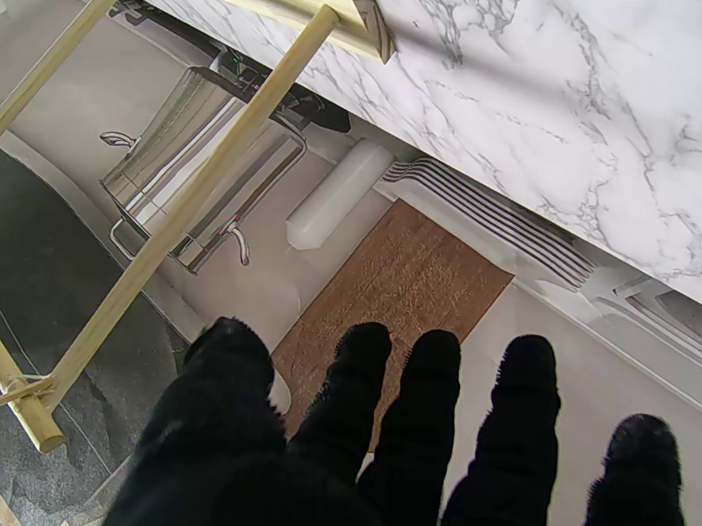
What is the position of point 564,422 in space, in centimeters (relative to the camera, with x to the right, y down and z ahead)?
(19.7, 14.7, 38.1)

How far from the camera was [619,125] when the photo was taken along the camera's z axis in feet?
0.78

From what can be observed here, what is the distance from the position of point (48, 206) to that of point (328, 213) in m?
0.48

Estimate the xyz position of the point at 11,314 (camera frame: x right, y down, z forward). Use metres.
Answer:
(-0.486, 0.075, 0.646)

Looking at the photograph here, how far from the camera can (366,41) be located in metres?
0.32

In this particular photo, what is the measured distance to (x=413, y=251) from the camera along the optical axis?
1.564ft

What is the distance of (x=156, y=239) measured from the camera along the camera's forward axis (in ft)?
1.03

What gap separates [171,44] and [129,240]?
1.066 feet

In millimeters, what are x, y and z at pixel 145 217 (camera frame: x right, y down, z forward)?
(-287, -62, 634)

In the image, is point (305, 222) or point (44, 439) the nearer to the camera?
point (44, 439)

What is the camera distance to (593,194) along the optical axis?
0.32 metres

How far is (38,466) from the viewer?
0.55m

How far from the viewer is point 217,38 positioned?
64.4 cm

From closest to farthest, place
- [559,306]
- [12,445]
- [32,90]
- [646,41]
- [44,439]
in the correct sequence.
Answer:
[646,41], [44,439], [559,306], [32,90], [12,445]

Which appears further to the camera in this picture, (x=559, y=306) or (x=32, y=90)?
(x=32, y=90)

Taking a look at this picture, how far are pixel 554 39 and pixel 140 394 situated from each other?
54.1 cm

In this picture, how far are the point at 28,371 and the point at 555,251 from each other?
2.220 ft

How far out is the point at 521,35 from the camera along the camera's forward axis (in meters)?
0.23

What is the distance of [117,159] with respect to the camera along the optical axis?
27.88 inches

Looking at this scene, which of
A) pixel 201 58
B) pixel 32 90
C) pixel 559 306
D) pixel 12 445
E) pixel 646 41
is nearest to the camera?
pixel 646 41

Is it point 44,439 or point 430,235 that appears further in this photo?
point 430,235

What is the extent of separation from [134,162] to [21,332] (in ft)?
0.95

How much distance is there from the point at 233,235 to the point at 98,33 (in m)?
0.47
